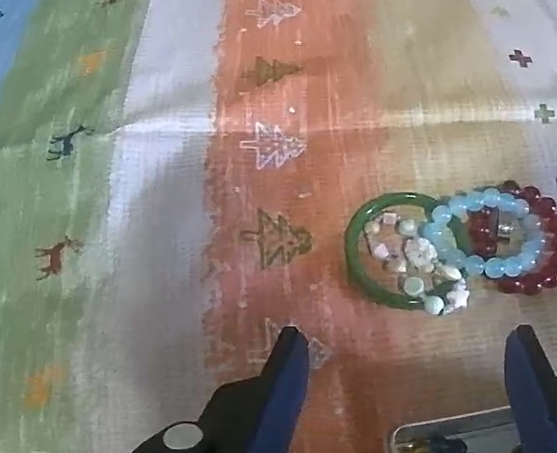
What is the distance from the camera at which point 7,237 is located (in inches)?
12.16

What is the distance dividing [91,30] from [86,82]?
6.2 cm

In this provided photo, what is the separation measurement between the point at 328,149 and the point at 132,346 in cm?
17.0

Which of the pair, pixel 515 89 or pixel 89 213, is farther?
pixel 515 89

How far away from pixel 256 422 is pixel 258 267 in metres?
0.199

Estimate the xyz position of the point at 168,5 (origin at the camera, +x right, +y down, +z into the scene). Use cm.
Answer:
(-9.9, -18.0, 40.2)

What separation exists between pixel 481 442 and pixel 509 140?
199mm

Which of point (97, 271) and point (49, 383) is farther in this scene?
point (97, 271)

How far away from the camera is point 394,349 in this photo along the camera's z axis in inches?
10.55

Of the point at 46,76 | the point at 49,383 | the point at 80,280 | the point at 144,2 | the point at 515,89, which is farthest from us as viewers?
the point at 144,2

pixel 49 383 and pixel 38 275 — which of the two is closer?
pixel 49 383

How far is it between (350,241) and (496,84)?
169mm

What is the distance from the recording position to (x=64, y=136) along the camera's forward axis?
34.1 centimetres

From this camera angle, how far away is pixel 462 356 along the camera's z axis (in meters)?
0.264

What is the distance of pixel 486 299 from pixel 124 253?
21.1 centimetres

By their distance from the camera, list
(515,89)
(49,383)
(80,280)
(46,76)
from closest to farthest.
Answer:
1. (49,383)
2. (80,280)
3. (515,89)
4. (46,76)

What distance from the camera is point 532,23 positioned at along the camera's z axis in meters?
0.380

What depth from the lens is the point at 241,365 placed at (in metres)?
0.262

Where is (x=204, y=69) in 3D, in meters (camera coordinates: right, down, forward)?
(-0.057, -0.112, 0.366)

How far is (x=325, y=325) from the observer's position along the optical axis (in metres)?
0.274

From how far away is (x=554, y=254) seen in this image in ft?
0.925

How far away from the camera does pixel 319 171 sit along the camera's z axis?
1.056 feet

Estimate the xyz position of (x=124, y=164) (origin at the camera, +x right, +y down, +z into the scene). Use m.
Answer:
(-0.102, -0.039, 0.327)
